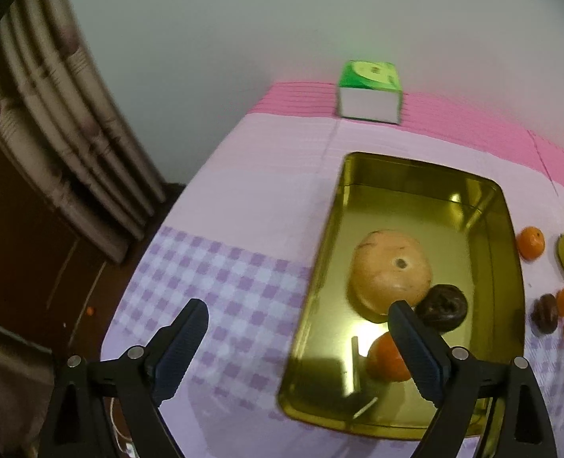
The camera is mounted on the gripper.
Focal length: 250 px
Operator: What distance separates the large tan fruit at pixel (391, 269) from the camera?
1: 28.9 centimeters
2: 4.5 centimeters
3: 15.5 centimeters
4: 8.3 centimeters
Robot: 3
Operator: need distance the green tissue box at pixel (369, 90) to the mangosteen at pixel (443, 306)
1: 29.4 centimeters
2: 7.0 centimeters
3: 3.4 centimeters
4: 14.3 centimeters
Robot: 1
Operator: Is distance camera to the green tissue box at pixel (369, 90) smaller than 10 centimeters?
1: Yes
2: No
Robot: 2
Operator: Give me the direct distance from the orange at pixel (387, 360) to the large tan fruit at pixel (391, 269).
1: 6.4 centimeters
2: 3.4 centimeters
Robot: 1
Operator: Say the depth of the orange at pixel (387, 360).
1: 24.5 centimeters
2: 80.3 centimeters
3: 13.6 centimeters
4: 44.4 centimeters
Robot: 3
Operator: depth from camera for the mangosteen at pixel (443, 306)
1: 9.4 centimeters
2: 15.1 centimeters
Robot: 2
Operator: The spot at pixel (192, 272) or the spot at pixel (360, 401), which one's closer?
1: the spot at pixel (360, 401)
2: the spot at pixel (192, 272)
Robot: 1
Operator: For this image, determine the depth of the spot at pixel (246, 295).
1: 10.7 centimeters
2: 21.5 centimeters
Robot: 2
